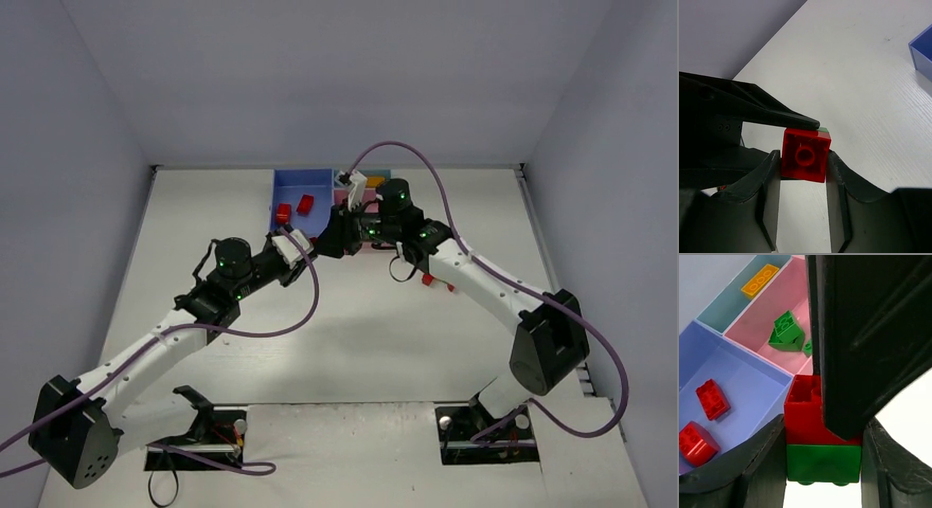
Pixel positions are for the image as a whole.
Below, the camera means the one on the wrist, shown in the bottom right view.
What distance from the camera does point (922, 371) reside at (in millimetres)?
104

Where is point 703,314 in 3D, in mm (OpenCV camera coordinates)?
(-157, -104, 493)

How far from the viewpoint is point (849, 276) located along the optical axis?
90 millimetres

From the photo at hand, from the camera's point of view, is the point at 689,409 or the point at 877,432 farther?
the point at 689,409

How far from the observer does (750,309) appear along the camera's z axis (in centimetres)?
45.9

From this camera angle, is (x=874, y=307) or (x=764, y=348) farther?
(x=764, y=348)

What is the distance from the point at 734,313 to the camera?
530 mm

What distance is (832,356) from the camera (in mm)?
102

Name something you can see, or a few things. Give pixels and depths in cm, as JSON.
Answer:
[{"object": "teal tray", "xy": [730, 304], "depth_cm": 52.0}, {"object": "red brick", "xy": [800, 415], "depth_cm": 12.2}, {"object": "pink tray", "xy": [791, 287], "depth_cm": 49.8}, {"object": "blue tray", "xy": [745, 371], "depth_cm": 49.1}, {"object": "orange brick", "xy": [760, 280], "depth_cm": 50.6}]

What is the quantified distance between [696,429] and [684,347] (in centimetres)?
14.2

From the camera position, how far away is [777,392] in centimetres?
44.9

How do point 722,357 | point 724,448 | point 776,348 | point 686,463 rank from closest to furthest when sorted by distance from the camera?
point 686,463, point 724,448, point 776,348, point 722,357

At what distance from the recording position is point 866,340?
100 mm

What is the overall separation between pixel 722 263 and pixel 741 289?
0.124 meters

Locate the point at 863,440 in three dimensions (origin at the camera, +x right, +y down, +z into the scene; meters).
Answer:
(0.022, 0.022, 0.116)

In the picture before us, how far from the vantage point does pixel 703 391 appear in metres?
0.476

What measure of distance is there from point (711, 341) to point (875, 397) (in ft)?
1.504
